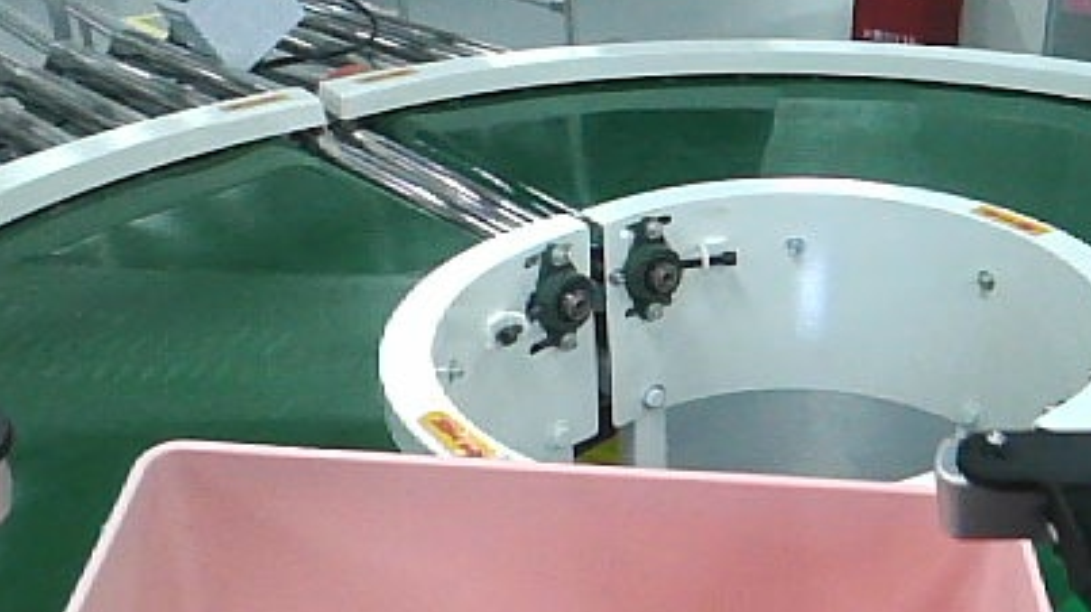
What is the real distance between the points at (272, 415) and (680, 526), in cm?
60.9
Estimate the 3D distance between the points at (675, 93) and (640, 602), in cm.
139.0
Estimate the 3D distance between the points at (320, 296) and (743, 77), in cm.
80.4
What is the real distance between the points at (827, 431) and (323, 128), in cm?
124.1
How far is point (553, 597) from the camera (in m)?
0.520
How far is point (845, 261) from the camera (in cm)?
136.0
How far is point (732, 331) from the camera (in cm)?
139.8
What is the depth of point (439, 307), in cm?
110.5
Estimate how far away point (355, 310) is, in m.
1.174
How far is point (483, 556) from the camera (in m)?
0.505
